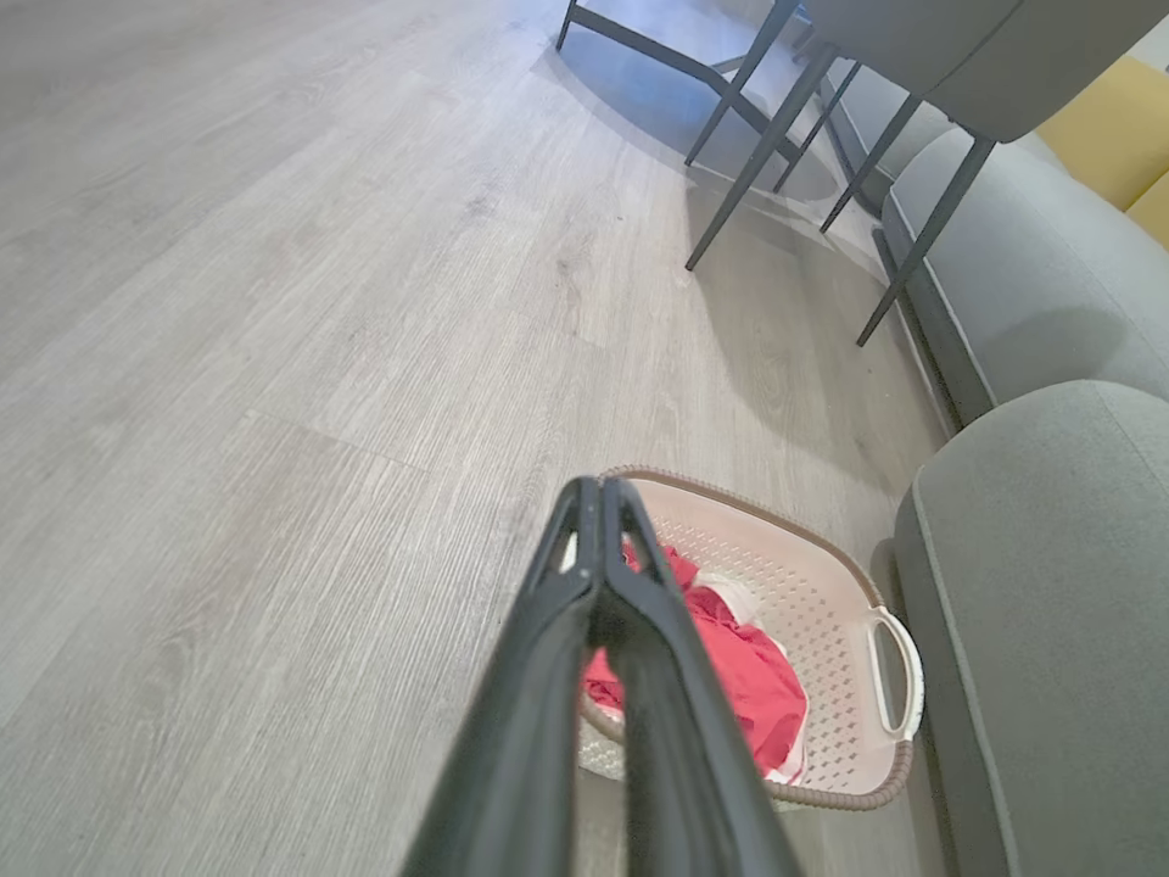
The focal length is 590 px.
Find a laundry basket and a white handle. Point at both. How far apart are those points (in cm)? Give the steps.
Laundry basket: pixel (826, 616), depth ≈ 55.3 cm
White handle: pixel (901, 729), depth ≈ 44.3 cm
Gap across the image ≈ 5.4 cm
Depth gap = 55.3 − 44.3 = 11.0 cm
Total distance = √(gap across the image² + depth gap²) = √(5.4² + 11.0²) = 12.3 cm
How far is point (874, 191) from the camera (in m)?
1.70
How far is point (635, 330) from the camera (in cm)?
91.2
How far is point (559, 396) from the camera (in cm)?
76.1
